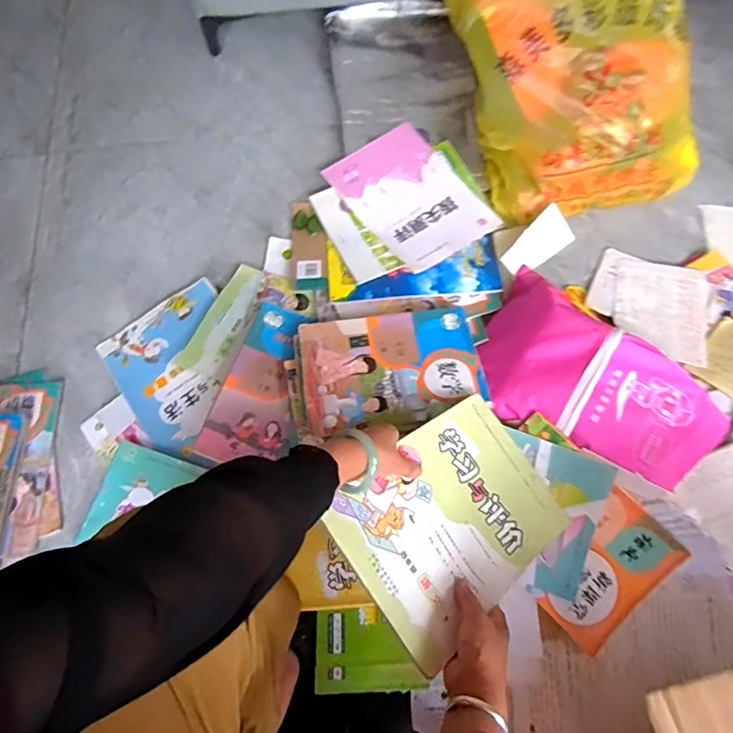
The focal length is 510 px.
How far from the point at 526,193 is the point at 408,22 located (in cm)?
48.8

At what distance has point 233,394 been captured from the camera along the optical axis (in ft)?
2.450

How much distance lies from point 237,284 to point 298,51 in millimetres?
552

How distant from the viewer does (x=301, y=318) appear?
0.801m

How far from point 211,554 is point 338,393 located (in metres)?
0.427

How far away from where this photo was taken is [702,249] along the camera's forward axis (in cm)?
89.1

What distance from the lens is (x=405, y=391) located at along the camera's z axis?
733mm

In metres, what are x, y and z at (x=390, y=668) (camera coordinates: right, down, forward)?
(0.031, 0.389, 0.653)

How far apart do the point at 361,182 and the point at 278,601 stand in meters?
0.699

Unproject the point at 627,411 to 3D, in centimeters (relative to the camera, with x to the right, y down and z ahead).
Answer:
(35.8, 6.1, 68.8)

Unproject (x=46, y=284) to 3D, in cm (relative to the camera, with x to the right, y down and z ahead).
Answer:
(-54.5, -14.0, 90.4)

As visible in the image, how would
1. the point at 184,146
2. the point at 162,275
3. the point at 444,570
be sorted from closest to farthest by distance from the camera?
the point at 444,570
the point at 162,275
the point at 184,146

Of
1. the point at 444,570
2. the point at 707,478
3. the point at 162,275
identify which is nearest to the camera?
the point at 444,570

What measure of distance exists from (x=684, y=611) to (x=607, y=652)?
4.45 inches

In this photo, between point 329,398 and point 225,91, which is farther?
point 225,91

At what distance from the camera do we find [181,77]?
1.077m

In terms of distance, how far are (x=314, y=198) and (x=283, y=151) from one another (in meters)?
0.163

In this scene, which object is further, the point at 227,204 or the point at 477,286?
the point at 227,204

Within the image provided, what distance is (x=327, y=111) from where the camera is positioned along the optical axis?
3.349 ft

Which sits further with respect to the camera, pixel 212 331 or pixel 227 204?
pixel 227 204

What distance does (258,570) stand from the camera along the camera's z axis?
1.146 feet

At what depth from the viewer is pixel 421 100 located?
3.299ft

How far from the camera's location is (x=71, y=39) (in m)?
1.114
